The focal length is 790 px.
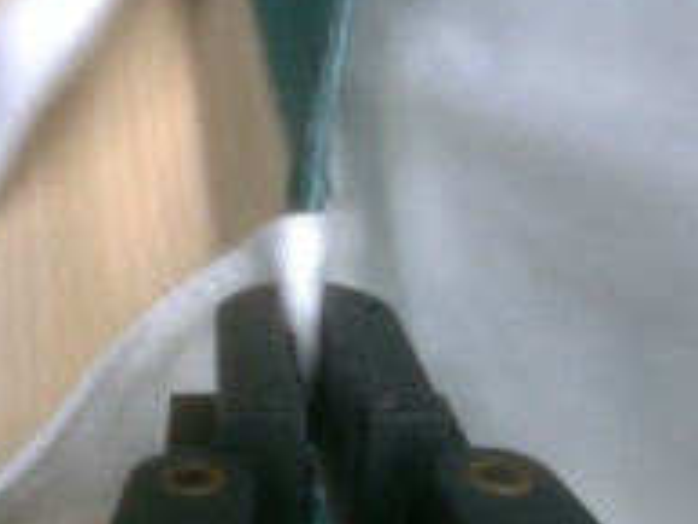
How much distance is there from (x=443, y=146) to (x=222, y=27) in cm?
4.6

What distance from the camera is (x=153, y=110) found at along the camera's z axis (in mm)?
135

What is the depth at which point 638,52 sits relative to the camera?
0.482 ft

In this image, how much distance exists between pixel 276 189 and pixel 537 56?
0.056 meters

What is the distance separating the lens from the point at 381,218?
0.153m

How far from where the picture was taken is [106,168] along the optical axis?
0.132 metres

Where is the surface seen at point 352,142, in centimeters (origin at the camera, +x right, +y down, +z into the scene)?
(0.0, -2.3, 15.5)

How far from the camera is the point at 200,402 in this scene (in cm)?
8.4

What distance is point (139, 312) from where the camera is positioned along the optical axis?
0.124 m

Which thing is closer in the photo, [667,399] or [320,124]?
[320,124]

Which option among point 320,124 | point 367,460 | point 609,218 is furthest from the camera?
point 609,218

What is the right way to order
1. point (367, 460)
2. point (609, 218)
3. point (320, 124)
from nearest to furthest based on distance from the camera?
point (367, 460) < point (320, 124) < point (609, 218)

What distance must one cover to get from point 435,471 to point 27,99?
0.315 ft

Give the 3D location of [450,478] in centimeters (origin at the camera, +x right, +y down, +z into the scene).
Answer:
(0.9, 1.9, 7.1)

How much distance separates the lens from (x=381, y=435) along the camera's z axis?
0.251 feet

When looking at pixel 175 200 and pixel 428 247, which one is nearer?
pixel 175 200

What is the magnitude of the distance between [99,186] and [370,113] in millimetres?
55

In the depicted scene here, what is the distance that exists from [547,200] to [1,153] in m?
0.096

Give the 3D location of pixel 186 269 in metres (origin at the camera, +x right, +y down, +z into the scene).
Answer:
(-0.027, 0.001, 0.127)

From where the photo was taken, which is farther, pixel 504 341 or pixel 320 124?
pixel 504 341

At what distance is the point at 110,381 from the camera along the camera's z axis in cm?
10.6

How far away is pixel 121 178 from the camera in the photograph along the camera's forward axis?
0.132 meters

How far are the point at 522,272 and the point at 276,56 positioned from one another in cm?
5.9
